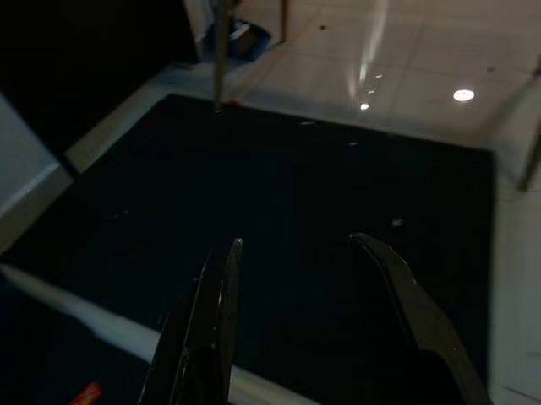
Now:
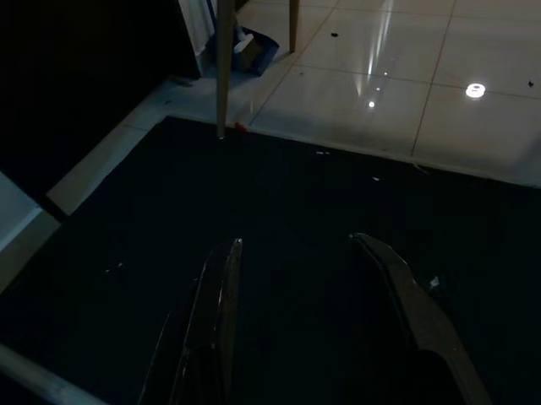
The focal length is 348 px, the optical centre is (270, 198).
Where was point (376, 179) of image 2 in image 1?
[352, 144]
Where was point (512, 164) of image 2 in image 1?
[470, 132]
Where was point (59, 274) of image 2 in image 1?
[72, 219]
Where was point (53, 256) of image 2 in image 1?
[67, 205]
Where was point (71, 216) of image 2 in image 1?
[82, 174]
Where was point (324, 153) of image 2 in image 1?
[307, 123]
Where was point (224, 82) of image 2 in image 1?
[220, 58]
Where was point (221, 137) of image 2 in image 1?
[216, 110]
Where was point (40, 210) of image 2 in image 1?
[58, 165]
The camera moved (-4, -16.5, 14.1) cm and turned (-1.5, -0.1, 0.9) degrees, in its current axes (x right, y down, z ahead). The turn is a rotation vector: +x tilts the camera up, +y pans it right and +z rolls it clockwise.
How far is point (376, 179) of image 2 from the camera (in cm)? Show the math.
Same point in image 1: (352, 144)
Lens distortion: small
Corrected for the turn = (352, 144) rotated by (1.5, 0.1, -0.9) degrees = (352, 133)
Parallax in y = 133 − 179 = -46 px
Pixels from centre = 133 − 198 = -65 px
Depth = (focal length × move down − pixels from centre × move ahead) / parallax = (348 × (-16.5) − (-65) × 14.1) / (-46) = (-5742 − (-916.5)) / (-46) = -4825.5 / (-46) = 104.9 cm
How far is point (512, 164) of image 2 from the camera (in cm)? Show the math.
Same point in image 1: (470, 132)
Lens distortion: small
Corrected for the turn = (470, 132) rotated by (1.5, 0.1, -0.9) degrees = (471, 119)
Parallax in y = 119 − 164 = -45 px
Pixels from centre = 119 − 198 = -79 px
Depth = (focal length × move down − pixels from centre × move ahead) / parallax = (348 × (-16.5) − (-79) × 14.1) / (-45) = (-5742 − (-1113.9)) / (-45) = -4628.1 / (-45) = 102.8 cm
